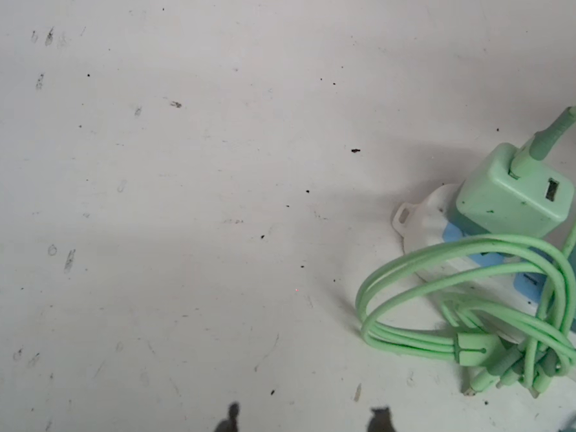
The camera sees the spot at (22, 271) at a depth of 0.22m.
The spot at (267, 6) is farther from the camera than the spot at (47, 43) by 0.04m.
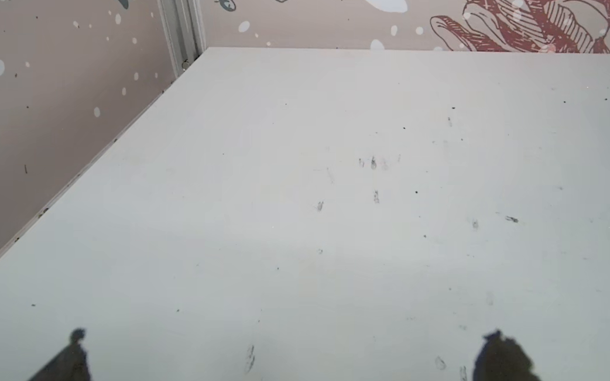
The camera sees the spot at (482, 43) at a depth of 0.49m.
The spot at (375, 6) is farther from the camera than the spot at (160, 302) by 0.25m.
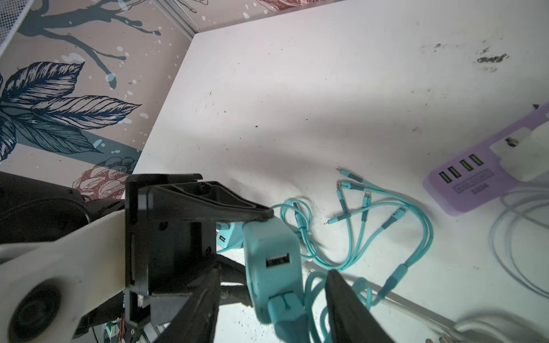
The camera sees the spot at (290, 82) at a depth of 0.40m.
The spot at (292, 99) is farther from the camera than the spot at (426, 250) by 0.16m.
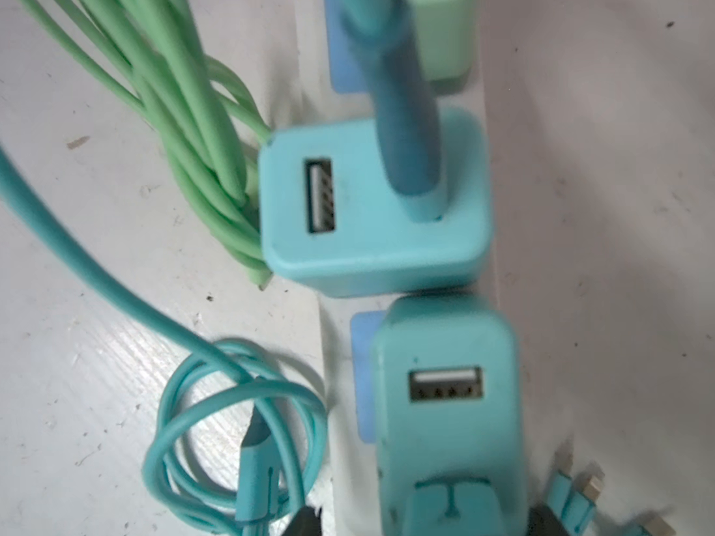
The camera sees the spot at (613, 196) at a depth of 0.14m.
The spot at (12, 529) is farther from the camera than the spot at (711, 96) by 0.04m.
